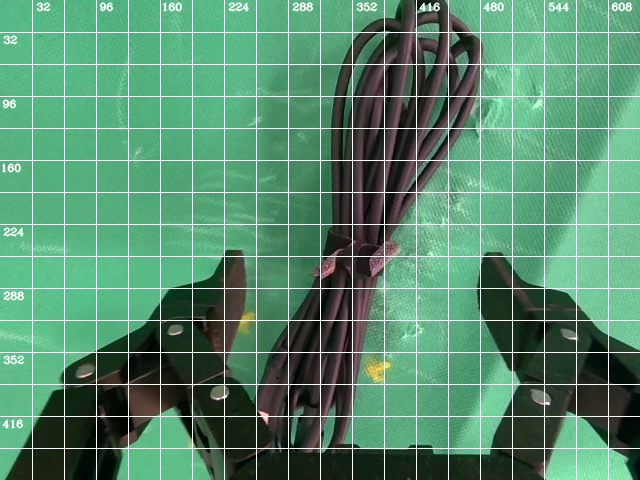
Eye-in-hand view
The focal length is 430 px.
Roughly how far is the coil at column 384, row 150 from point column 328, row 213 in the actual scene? 4.4 cm.
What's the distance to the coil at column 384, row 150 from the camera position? 14.7 cm.
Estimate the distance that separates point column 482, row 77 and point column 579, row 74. 3.8 cm.
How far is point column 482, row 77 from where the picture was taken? 16.9 cm.
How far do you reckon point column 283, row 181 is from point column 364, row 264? 5.4 cm.
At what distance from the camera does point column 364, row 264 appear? 15.0 cm.
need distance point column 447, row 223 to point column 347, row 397 8.4 cm.
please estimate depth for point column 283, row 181 18.0 cm.
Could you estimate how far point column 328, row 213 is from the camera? 18.2 cm.
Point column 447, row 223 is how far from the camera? 18.5 cm.
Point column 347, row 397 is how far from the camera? 17.1 cm.
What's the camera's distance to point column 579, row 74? 16.9 cm.
